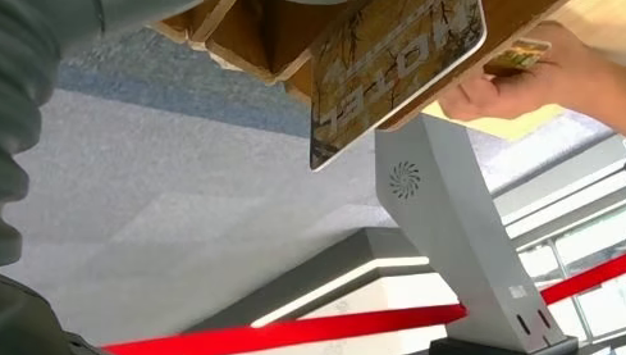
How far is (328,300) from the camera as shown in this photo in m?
3.367

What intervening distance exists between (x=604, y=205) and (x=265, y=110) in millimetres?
2643

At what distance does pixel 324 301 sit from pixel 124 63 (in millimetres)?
2171

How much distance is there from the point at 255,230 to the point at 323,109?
275.9cm

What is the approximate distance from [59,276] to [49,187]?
899mm

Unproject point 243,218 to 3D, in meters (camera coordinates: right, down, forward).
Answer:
(-0.317, 0.201, 2.707)

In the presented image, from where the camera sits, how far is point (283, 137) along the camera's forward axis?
83.02 inches

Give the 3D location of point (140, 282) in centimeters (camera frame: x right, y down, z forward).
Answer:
(-93.0, 58.3, 314.6)

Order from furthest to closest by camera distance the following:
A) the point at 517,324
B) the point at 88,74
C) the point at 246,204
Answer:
the point at 246,204 → the point at 88,74 → the point at 517,324

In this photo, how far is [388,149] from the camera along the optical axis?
4.593ft

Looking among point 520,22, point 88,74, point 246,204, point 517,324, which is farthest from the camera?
point 246,204

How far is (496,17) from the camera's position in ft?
0.474

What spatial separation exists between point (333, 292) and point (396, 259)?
1.415ft

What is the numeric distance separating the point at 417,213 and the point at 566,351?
470 millimetres

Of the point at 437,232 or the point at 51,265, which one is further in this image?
the point at 51,265

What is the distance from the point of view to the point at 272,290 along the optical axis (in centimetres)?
360.4

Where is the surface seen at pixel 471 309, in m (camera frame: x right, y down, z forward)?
(0.354, 0.294, 1.177)

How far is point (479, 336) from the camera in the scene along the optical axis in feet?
3.784

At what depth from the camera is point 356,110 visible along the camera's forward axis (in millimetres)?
131

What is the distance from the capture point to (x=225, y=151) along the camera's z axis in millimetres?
2108

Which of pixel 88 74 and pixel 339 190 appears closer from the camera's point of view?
pixel 88 74

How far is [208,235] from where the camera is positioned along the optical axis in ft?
9.151

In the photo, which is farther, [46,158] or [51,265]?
[51,265]
